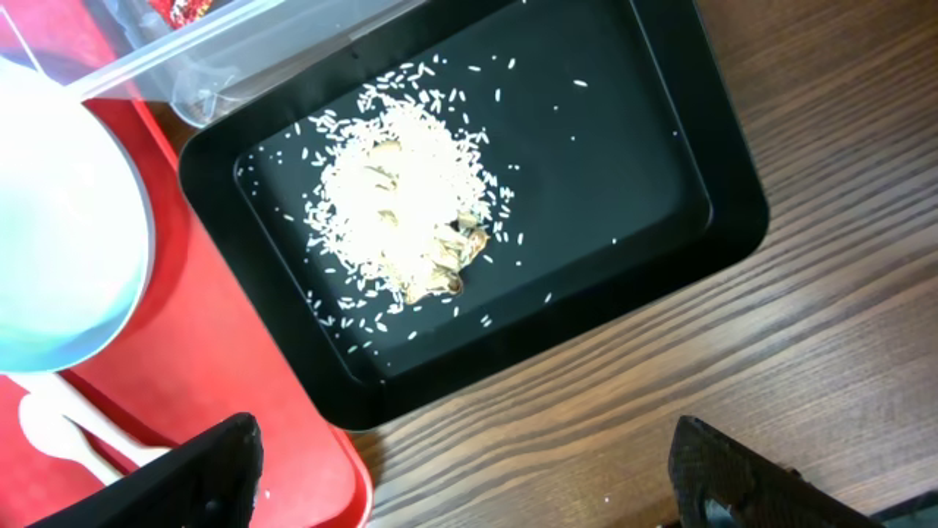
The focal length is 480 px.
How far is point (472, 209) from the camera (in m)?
0.28
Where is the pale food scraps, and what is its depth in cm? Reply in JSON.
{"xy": [403, 206], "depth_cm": 27.5}
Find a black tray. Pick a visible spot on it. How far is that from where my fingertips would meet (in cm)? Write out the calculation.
Where the fingertips would meet: at (463, 437), depth ~ 9.5 cm
Black tray: at (630, 147), depth ~ 27.3 cm
Forward = object depth - fingertip depth = 27.3 - 9.5 = 17.8 cm
Right of the fingertips ~ 9.6 cm
Down from the fingertips ~ -10.1 cm
Total distance = sqrt(forward**2 + right**2 + down**2) = sqrt(17.8**2 + 9.6**2 + (-10.1)**2) = 22.6 cm
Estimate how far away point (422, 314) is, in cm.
29.7
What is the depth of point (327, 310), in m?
0.30
